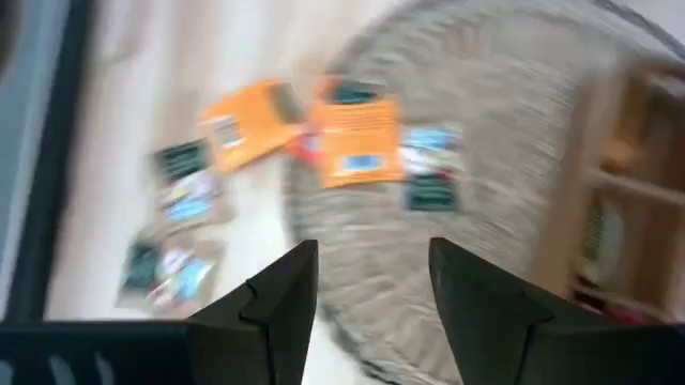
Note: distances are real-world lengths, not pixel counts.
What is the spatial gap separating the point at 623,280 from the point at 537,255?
0.202 feet

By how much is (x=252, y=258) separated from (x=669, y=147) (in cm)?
33.4

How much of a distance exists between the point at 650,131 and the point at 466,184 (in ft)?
0.482

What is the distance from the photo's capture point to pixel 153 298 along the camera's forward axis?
0.952 feet

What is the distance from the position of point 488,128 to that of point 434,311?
15.6 centimetres

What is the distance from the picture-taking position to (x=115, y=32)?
0.321 m

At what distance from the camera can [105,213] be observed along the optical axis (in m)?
0.301

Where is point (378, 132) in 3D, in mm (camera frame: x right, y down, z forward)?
(27, -52, 281)

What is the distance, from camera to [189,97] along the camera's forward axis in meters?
0.310

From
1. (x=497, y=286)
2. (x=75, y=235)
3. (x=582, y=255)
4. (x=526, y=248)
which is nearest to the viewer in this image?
(x=497, y=286)

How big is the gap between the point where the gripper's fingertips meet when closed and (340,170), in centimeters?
17.5

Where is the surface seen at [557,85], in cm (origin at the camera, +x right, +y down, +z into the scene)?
(17.8, -9.3, 28.8)

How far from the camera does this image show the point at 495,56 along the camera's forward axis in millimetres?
294

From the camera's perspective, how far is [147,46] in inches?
12.50

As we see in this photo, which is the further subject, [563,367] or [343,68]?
[343,68]

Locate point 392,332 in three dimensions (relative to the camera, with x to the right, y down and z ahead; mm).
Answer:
(38, 108, 275)

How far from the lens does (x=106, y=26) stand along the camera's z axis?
1.056 feet

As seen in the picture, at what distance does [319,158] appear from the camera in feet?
0.931

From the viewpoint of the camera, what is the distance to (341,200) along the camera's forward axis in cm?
28.9

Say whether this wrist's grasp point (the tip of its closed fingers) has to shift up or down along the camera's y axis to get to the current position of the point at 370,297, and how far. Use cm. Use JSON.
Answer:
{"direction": "down", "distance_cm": 6.3}

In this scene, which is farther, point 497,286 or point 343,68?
point 343,68

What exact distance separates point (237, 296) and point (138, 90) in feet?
1.040

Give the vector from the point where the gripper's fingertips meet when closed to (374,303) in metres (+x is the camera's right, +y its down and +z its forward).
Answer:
(0.014, 0.067, 0.169)

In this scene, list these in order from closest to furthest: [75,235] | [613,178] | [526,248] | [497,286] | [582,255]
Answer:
[497,286] < [613,178] < [582,255] < [526,248] < [75,235]

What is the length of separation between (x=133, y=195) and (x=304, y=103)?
0.559ft

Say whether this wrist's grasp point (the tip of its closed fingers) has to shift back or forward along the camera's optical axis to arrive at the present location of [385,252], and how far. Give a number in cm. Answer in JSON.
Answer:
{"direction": "forward", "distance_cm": 17.3}

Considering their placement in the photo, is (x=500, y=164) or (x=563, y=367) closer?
(x=563, y=367)
